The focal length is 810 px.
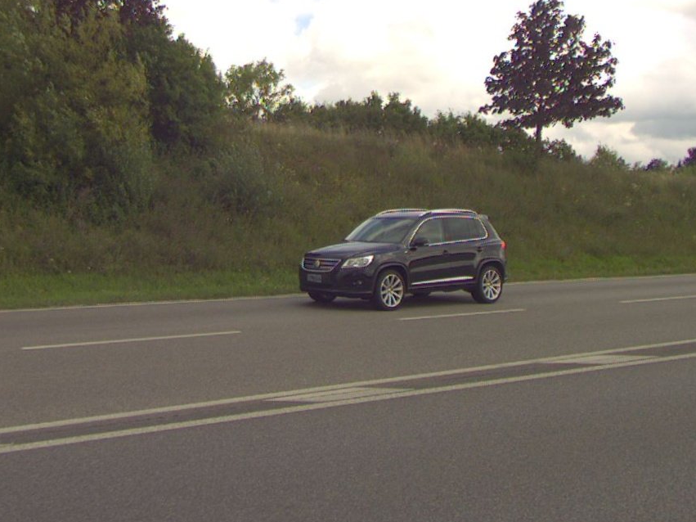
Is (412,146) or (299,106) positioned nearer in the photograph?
(412,146)

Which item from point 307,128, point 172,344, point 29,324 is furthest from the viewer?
point 307,128

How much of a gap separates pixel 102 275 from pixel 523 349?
981 centimetres

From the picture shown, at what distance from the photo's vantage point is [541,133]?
42702 millimetres

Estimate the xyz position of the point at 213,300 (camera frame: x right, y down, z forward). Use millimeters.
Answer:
(-2316, 665, 13837)

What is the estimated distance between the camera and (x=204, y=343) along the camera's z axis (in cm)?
914

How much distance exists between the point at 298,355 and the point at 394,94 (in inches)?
1217

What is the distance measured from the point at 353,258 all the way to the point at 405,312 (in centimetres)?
162

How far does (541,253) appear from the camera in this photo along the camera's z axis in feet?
92.3

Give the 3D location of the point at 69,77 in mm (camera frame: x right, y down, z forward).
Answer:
(-6751, -4295, 18627)

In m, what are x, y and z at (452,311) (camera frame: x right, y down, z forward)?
(1.57, 0.74, 13.22)

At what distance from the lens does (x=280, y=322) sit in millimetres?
11002

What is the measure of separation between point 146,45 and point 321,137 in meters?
8.44

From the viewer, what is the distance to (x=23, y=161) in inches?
676

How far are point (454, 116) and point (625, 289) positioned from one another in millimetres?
24180

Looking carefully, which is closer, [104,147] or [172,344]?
[172,344]

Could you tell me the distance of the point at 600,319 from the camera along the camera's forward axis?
41.6 feet

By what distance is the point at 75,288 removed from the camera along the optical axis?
46.4ft

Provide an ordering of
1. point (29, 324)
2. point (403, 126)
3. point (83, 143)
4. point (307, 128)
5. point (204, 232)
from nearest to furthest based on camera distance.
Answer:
1. point (29, 324)
2. point (83, 143)
3. point (204, 232)
4. point (307, 128)
5. point (403, 126)

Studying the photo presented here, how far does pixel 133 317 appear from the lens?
11.1 m

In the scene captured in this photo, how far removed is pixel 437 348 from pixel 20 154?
41.0 ft

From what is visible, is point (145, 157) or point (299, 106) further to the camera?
point (299, 106)

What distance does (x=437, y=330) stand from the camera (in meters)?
11.0
